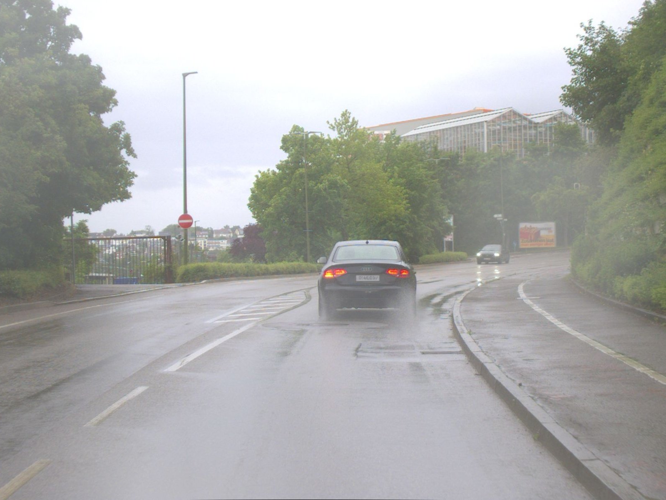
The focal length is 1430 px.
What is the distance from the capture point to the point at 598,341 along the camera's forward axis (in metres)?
17.4

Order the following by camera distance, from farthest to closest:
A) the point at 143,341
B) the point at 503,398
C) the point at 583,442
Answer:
the point at 143,341, the point at 503,398, the point at 583,442

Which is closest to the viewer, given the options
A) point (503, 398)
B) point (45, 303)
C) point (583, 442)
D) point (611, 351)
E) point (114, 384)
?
point (583, 442)

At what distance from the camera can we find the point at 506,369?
14.6 metres

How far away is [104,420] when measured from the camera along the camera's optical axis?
1107 cm

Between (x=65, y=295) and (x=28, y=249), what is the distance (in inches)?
117

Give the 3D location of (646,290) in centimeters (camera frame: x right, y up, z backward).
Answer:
(514, -66, -2352)

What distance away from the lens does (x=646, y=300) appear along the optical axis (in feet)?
76.2

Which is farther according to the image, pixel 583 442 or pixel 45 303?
pixel 45 303

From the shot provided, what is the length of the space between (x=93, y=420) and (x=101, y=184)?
24628 mm

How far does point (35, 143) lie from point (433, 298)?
991 centimetres

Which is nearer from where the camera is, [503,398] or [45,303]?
[503,398]

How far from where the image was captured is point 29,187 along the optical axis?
102 ft

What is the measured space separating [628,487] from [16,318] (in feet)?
61.0

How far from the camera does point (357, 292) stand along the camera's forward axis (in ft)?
80.0

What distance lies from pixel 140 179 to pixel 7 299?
1073 cm

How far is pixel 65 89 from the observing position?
35.2 m

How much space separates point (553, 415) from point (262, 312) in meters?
17.2

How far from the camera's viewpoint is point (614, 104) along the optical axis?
60.0 metres

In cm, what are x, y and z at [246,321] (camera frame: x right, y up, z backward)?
(-149, -121, -2440)

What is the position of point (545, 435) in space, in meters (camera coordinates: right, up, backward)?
(1.53, -1.33, -10.33)

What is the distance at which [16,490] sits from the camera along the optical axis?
8.20m

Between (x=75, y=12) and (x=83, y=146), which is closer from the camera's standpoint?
(x=83, y=146)
